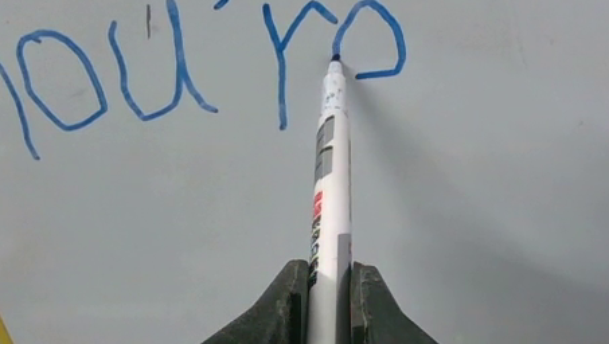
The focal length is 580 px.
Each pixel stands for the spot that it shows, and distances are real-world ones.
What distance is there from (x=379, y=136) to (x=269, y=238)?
66 millimetres

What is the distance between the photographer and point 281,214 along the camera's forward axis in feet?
0.774

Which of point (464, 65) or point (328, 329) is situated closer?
point (328, 329)

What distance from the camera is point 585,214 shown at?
0.719ft

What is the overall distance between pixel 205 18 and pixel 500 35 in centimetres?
9.6

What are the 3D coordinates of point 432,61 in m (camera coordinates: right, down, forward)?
(0.043, -0.037, 0.194)

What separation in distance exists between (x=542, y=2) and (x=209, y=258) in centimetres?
16.4

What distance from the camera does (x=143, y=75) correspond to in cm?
21.0

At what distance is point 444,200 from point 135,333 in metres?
0.163

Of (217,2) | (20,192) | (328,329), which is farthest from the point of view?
(20,192)

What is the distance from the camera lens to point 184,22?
19.8 cm

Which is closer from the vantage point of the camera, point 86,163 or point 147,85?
point 147,85

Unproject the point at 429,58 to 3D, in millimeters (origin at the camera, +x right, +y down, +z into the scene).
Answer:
(42, -38, 194)

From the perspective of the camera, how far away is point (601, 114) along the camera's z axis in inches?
7.75

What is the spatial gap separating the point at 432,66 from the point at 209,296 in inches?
5.68

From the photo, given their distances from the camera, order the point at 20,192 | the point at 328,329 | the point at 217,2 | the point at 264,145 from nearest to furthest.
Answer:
1. the point at 328,329
2. the point at 217,2
3. the point at 264,145
4. the point at 20,192

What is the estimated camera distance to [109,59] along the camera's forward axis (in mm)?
208

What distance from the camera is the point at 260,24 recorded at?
7.70 inches

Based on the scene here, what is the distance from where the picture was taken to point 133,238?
25.1cm

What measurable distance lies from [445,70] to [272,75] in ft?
0.194

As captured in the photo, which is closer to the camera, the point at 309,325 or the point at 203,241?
the point at 309,325

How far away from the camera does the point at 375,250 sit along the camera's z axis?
9.48 inches

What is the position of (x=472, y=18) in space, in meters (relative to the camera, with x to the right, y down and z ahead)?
(0.054, -0.049, 0.185)
